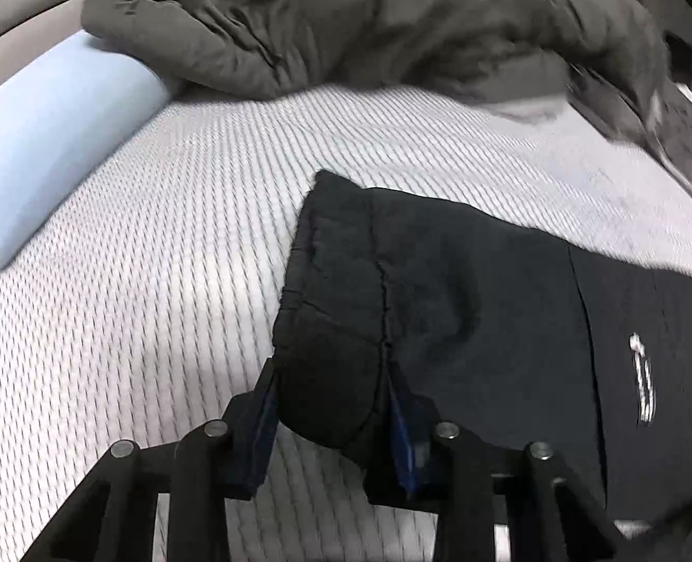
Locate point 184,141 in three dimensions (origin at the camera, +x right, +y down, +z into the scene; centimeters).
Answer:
(-18.2, -16.2, 30.5)

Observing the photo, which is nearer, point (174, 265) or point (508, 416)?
point (508, 416)

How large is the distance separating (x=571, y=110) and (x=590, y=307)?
0.53m

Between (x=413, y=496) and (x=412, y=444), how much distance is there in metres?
0.01

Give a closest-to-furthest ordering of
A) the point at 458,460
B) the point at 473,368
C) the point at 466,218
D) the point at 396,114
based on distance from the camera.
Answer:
1. the point at 458,460
2. the point at 473,368
3. the point at 466,218
4. the point at 396,114

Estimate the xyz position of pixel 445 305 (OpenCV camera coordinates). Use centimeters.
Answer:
(5.8, 1.4, 17.7)

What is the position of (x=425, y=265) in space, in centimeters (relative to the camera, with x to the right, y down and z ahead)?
(4.9, -0.9, 19.0)

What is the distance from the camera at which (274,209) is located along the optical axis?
24.1 cm

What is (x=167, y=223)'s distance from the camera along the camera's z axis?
0.23 metres

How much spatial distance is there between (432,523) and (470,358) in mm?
92

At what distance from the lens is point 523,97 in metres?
0.40

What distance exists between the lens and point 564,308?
7.66 inches

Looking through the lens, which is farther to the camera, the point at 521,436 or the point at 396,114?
the point at 396,114

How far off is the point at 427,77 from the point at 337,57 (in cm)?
13.0

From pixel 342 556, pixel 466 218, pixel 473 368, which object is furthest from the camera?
pixel 466 218

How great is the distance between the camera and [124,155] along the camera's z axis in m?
0.29

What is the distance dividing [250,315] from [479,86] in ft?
1.48

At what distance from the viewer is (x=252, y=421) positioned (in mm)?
80

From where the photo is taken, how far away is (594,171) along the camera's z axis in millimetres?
328

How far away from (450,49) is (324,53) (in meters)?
0.17

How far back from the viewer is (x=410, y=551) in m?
0.11

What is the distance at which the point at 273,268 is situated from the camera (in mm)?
208
